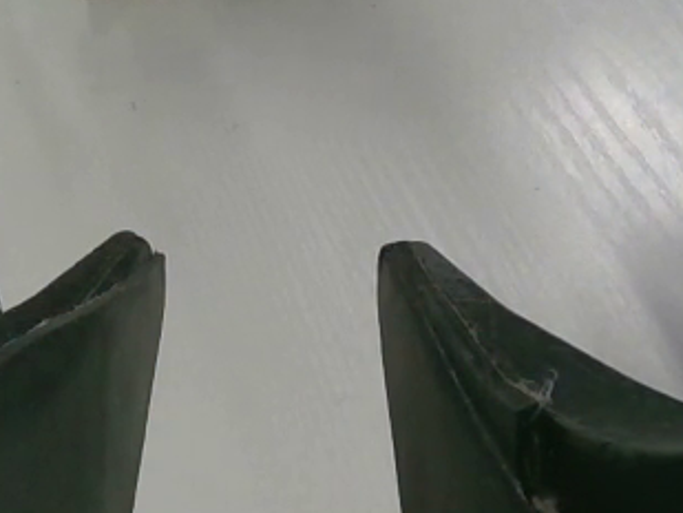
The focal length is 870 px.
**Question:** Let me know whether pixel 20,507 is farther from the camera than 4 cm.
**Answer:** yes

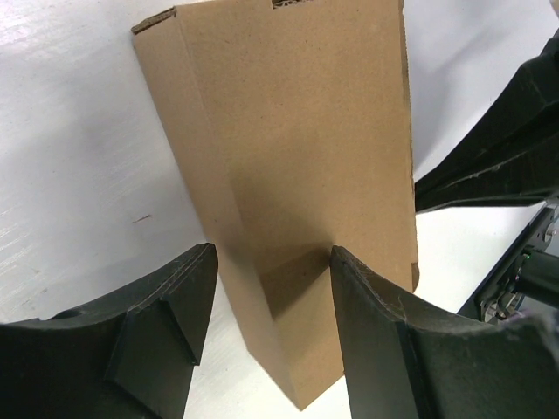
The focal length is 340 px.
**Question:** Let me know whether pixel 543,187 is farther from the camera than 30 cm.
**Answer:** no

